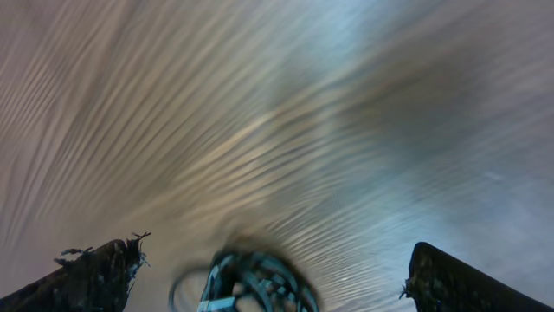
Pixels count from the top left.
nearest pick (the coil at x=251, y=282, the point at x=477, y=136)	point at x=477, y=136
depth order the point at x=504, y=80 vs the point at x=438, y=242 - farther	point at x=438, y=242
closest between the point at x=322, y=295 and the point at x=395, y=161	point at x=395, y=161
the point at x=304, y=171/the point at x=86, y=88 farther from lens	point at x=86, y=88
